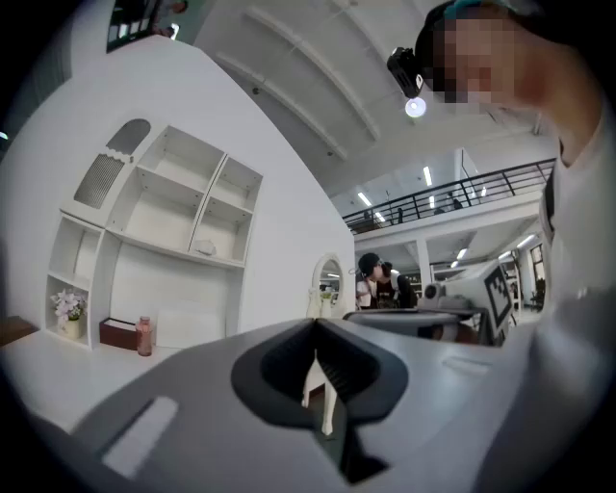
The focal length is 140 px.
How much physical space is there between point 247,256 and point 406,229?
12.207 ft

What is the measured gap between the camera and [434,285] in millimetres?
148

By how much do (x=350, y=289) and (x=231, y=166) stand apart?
75.33 inches

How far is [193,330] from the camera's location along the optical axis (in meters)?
0.648

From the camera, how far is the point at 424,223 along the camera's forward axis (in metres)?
2.944

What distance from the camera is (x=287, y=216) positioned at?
4.426ft

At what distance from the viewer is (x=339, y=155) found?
4714 mm

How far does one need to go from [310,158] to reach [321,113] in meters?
1.605

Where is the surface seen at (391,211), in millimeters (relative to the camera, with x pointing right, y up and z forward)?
(2531, 1065, 4127)

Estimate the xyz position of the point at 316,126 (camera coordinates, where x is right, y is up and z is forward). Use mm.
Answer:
(192, 3742, 3817)

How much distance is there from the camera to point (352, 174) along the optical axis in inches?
196.04

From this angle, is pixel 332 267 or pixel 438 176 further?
pixel 438 176

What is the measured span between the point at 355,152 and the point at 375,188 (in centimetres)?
155.2

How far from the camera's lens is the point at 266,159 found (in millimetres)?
1272

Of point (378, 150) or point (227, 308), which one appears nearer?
point (227, 308)

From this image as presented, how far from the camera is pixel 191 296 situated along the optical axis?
688mm

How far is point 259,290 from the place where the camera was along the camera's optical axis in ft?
3.308

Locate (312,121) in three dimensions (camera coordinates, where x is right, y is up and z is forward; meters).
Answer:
(0.070, 3.852, 3.714)

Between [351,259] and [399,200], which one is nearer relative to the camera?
[351,259]

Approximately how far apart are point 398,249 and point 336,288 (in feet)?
10.715

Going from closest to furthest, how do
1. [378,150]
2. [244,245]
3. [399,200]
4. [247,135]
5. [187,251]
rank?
[187,251], [244,245], [247,135], [399,200], [378,150]

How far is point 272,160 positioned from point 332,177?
14.943 feet

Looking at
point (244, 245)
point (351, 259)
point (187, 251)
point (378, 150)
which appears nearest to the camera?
point (187, 251)
